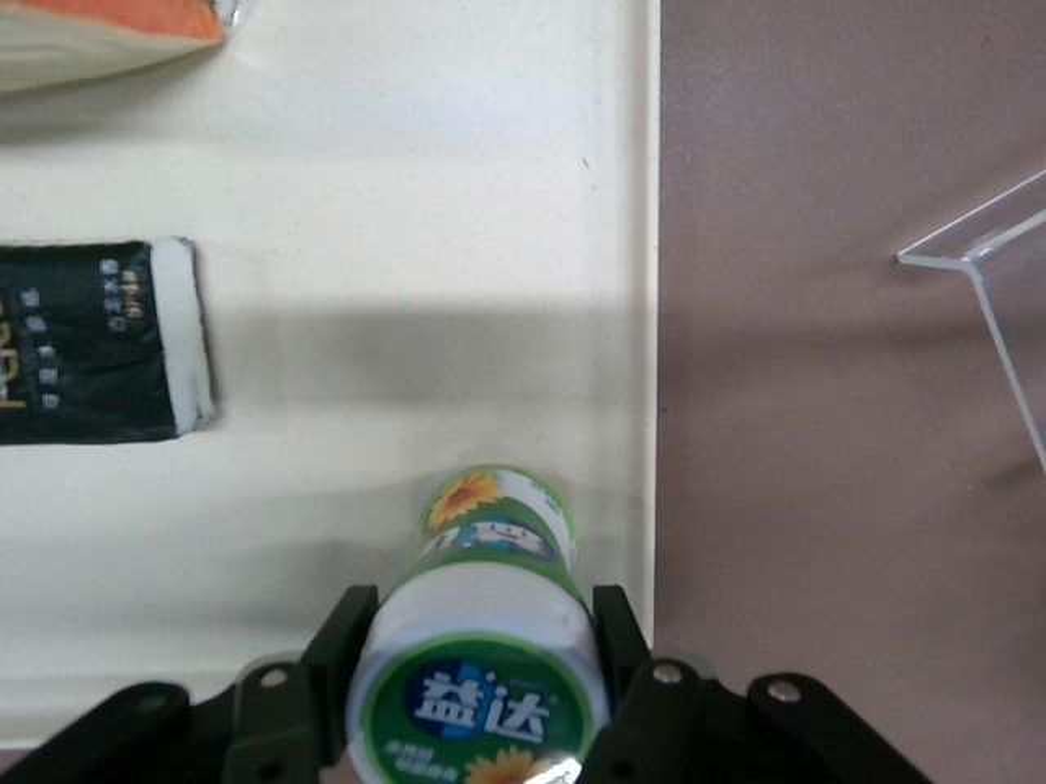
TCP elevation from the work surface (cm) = 5
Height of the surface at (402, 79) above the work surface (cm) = 0
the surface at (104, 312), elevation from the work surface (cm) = 3
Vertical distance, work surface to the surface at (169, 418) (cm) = 3
